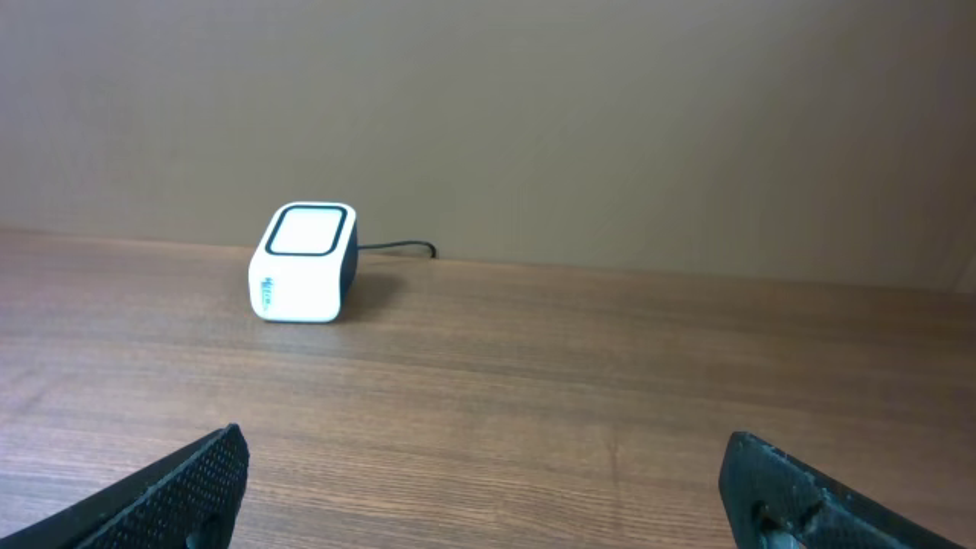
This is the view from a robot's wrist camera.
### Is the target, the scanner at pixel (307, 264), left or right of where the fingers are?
Left

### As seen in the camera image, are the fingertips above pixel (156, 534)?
Yes

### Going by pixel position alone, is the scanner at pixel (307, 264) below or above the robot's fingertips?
Above

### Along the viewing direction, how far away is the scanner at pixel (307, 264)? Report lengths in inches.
18.8 inches

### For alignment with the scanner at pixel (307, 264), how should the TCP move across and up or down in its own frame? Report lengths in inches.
Left by 6.8 inches, down by 4.7 inches

